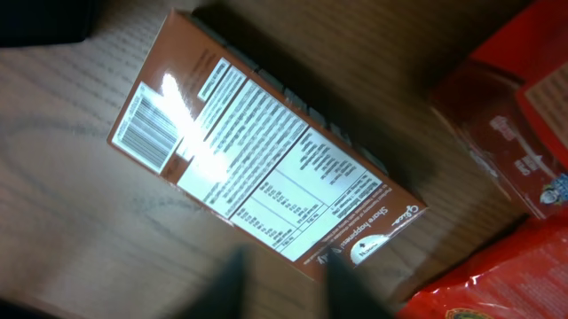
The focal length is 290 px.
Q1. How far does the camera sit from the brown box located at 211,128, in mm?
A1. 135 mm.

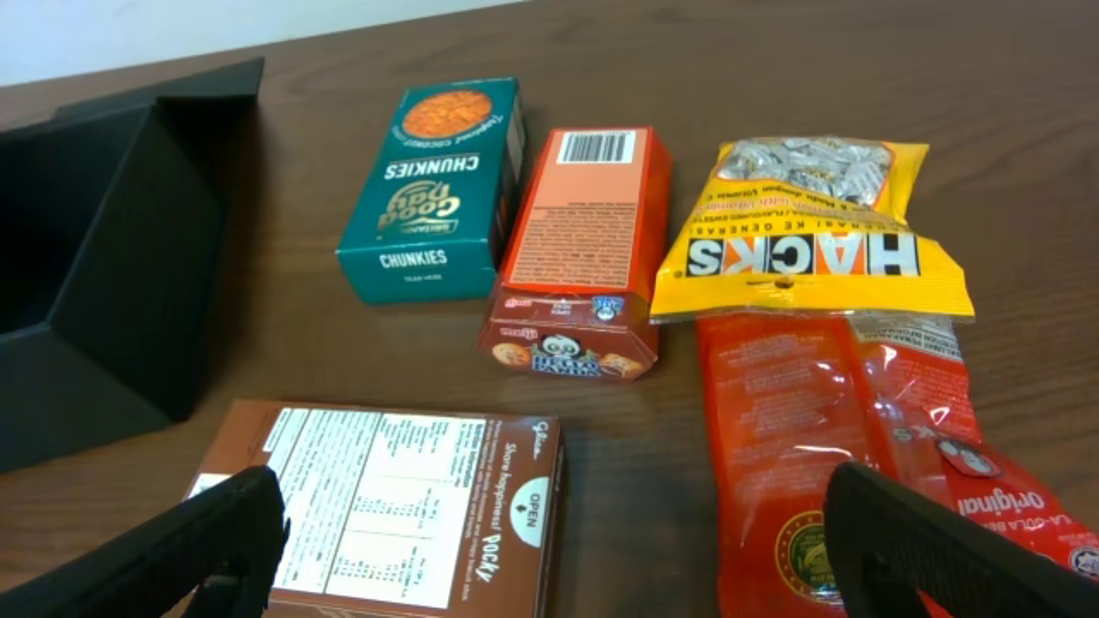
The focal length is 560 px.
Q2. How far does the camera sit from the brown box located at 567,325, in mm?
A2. 233 mm.

